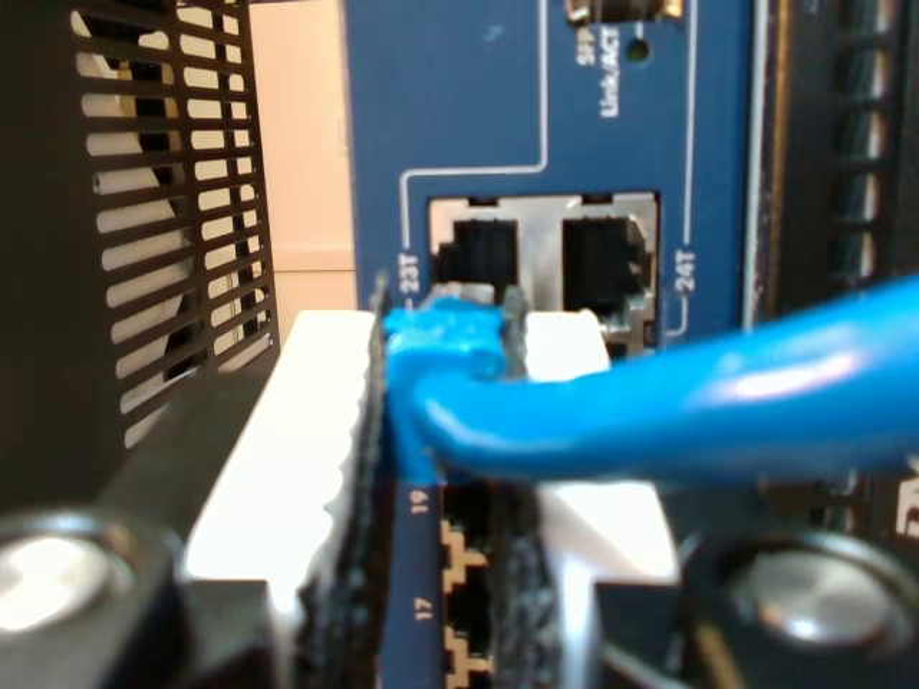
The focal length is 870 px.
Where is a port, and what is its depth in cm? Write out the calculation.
Pixel: (585, 247)
Edge pixels: (435, 275), (655, 275)
Span in pixels = 655 - 435 = 220 px
Physical span ~ 2.5 cm
Distance = focal length * physical span / span in pixels = 870 * 2.5 / 220 = 9.9 cm
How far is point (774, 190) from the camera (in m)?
0.088
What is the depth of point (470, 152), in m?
0.098
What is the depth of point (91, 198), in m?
0.329
